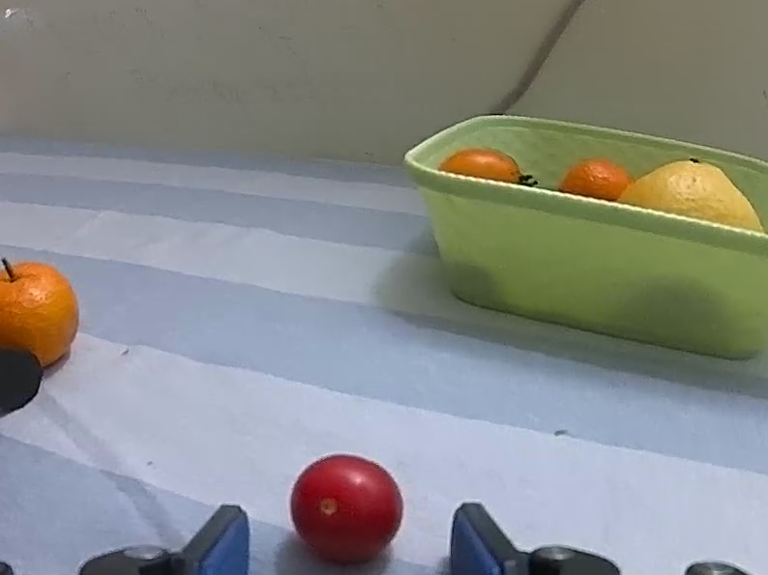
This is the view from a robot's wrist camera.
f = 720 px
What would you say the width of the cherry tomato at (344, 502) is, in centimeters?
Best guess: 2.5 cm.
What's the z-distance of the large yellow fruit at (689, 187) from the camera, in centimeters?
About 24.1 cm.
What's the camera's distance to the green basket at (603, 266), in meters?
0.243 m.
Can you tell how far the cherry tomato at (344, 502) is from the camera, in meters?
The depth is 0.151 m.
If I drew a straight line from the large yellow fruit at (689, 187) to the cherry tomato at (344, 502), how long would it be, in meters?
My estimate is 0.181 m.
